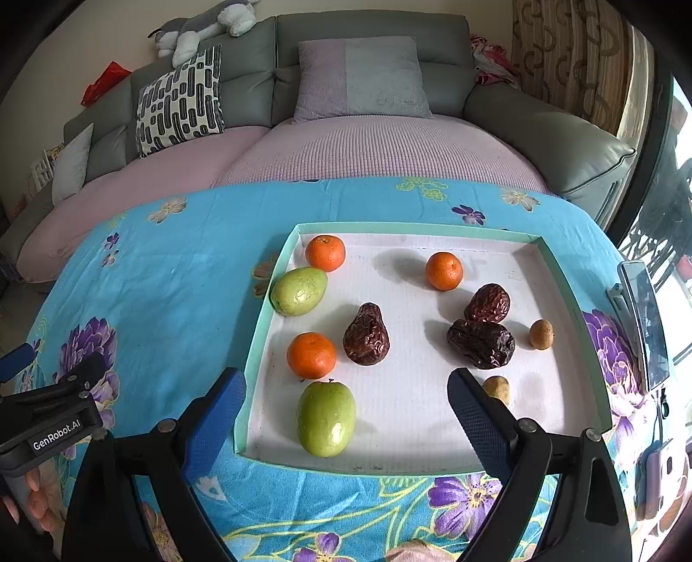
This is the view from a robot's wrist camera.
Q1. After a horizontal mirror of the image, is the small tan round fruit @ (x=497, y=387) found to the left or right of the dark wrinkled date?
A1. left

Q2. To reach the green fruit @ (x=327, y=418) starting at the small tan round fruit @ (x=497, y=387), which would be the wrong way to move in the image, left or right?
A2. right

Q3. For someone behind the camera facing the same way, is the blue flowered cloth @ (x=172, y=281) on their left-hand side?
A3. yes

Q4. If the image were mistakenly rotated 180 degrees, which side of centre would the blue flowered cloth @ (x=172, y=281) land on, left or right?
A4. right

